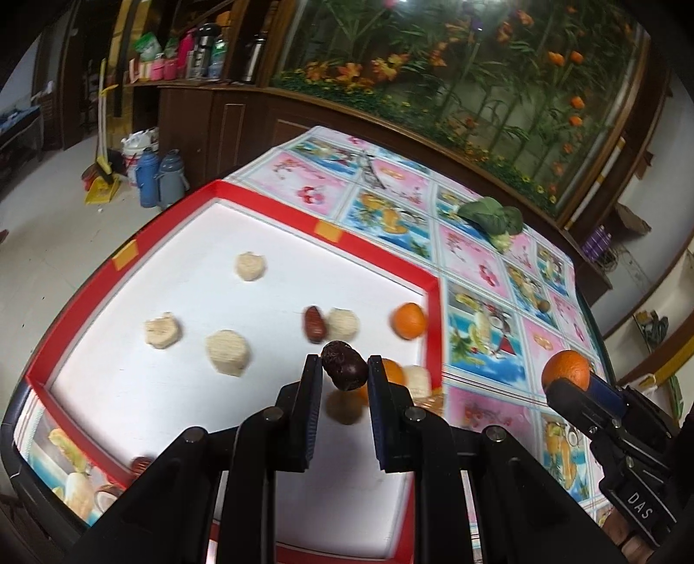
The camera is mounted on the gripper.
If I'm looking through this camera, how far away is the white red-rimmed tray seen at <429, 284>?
25.7 cm
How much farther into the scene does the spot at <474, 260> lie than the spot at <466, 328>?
10.4 cm
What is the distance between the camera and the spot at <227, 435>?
7.4 cm
